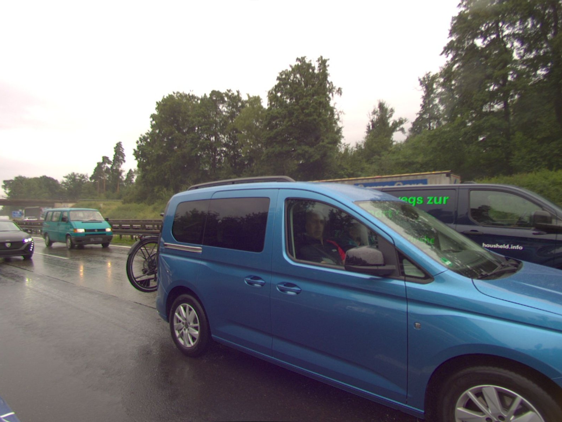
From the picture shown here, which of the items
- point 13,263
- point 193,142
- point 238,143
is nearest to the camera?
point 13,263

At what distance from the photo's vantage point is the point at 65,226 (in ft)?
51.3

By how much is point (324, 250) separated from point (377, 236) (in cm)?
133

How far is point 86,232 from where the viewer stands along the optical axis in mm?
15889

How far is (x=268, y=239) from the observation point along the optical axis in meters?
3.23

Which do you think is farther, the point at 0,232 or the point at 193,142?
the point at 193,142

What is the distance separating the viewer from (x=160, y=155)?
2798 inches

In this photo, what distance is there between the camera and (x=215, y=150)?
239 ft

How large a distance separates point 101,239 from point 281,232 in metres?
15.6

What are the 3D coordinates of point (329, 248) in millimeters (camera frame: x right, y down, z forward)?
(528, 393, 3861)

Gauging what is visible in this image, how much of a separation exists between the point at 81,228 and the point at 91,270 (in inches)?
77.7

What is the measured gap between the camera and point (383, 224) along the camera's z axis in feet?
8.99

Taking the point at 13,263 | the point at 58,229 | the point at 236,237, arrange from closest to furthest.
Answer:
the point at 236,237 < the point at 13,263 < the point at 58,229

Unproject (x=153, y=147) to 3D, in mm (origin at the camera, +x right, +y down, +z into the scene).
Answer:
(-27863, -13526, 74920)

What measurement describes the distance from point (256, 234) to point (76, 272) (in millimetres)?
15581

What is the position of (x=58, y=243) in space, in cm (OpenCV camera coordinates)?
(-1060, 151, 1604)

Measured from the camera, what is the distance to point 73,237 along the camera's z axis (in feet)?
50.5

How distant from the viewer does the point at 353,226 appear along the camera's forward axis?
8.55ft

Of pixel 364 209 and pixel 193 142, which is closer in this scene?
pixel 364 209

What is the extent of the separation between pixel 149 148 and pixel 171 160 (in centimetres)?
1297

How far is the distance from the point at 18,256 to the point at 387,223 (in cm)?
1363

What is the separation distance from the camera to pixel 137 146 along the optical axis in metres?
77.3

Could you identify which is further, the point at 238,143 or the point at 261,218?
the point at 238,143
